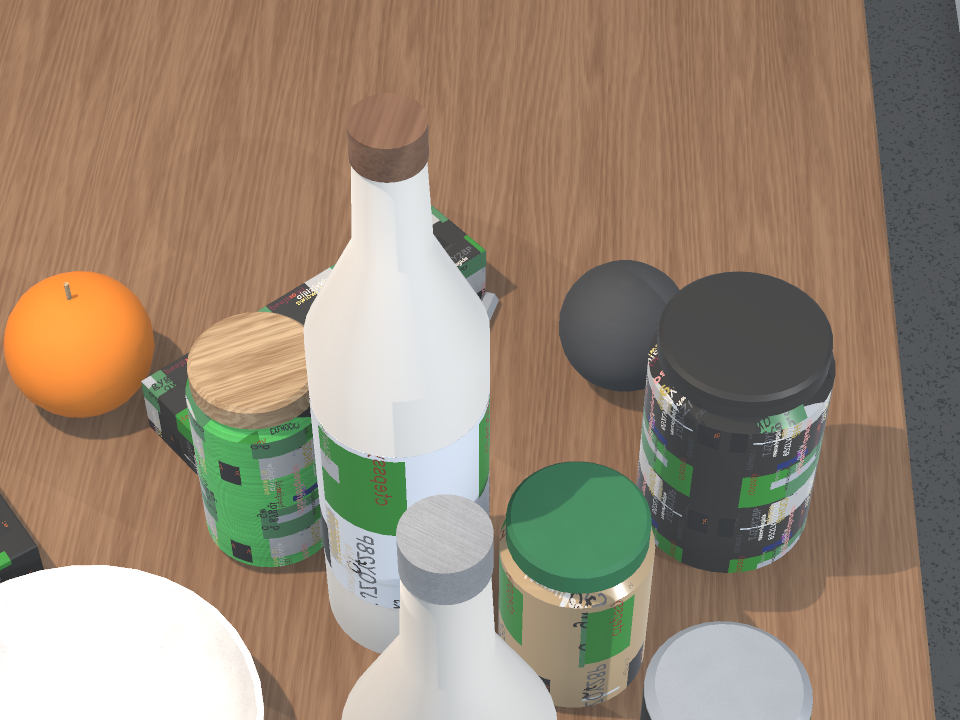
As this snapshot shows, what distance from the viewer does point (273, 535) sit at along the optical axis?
969 millimetres

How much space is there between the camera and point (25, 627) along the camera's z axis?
37.27 inches

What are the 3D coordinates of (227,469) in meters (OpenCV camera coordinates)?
(-0.114, 0.049, 0.935)

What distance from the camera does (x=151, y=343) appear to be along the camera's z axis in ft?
3.407

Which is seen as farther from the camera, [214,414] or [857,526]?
[857,526]

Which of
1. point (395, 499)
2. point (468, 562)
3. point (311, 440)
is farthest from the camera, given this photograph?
point (311, 440)

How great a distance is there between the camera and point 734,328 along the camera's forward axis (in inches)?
36.20

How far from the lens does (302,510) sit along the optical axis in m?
0.963

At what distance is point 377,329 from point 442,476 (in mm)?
87

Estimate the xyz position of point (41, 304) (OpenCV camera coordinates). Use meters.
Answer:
(-0.215, -0.027, 1.016)

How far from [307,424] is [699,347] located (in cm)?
17.7

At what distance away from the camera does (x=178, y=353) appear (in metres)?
1.084

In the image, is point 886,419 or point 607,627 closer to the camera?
point 607,627

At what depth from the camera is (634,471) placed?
1033mm

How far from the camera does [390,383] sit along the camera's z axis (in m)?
0.818

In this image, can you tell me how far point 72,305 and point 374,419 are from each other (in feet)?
0.805

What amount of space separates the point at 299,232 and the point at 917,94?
134.2cm
